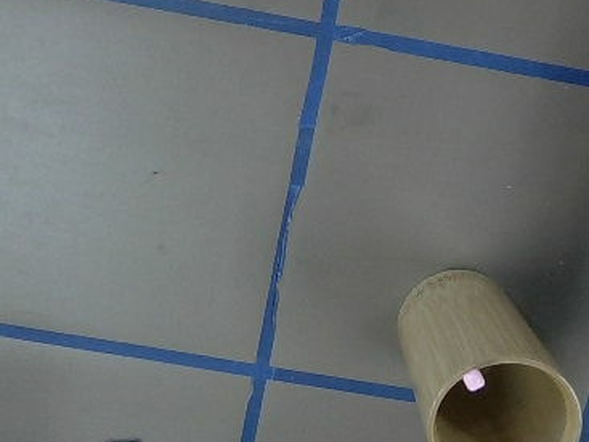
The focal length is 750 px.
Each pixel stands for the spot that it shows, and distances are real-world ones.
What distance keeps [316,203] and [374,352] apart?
0.115 meters

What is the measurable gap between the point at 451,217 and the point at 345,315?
9.9 cm

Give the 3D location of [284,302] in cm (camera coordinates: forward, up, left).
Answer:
(51.5, -5.6, 0.7)

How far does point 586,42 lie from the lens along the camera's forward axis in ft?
1.516

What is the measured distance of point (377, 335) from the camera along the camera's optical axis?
1.709ft

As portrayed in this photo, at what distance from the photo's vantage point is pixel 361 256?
0.505m

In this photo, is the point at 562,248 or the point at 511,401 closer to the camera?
the point at 511,401

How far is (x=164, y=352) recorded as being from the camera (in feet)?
1.731

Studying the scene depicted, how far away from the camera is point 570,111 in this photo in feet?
1.557

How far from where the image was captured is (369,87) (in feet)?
1.550

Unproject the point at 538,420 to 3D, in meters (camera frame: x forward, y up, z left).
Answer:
(0.432, -0.114, -0.140)

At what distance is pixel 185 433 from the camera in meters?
0.545

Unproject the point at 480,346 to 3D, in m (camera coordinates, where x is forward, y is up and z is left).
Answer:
(0.401, -0.067, -0.100)

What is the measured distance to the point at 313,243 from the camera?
503 millimetres

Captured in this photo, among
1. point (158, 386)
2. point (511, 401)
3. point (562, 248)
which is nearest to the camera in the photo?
point (511, 401)

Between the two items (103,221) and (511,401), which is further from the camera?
(103,221)

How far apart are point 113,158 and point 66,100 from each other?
47 millimetres

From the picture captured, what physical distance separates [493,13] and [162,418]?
35.7 cm

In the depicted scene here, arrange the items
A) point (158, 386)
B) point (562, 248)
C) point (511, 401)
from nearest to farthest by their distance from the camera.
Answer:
point (511, 401) < point (562, 248) < point (158, 386)

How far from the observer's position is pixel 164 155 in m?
0.487

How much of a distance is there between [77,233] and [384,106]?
220 mm

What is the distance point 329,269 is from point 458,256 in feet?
0.286

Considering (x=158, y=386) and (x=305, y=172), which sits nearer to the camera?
(x=305, y=172)
